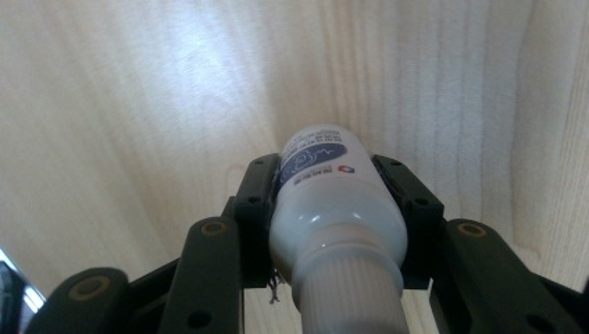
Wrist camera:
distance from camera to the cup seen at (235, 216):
No cup visible
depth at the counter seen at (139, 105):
11.3 cm
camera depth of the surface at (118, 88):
11.1 cm
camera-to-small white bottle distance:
6.7 cm
